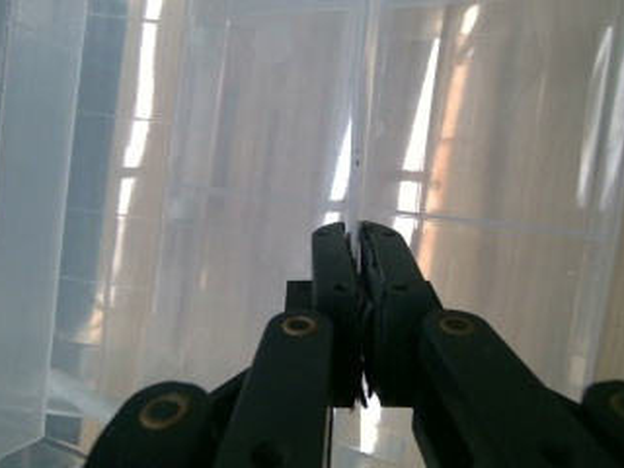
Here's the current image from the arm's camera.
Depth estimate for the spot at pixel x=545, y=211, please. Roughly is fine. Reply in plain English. Looking through the camera, the spot at pixel x=545, y=211 is about 26 centimetres away.
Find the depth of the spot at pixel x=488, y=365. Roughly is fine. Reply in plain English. Relative to the camera, the spot at pixel x=488, y=365 sits at a depth of 6 centimetres.
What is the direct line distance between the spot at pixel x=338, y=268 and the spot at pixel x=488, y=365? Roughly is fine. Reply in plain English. As the crow flies, the spot at pixel x=338, y=268 to the spot at pixel x=488, y=365 is 4 centimetres.
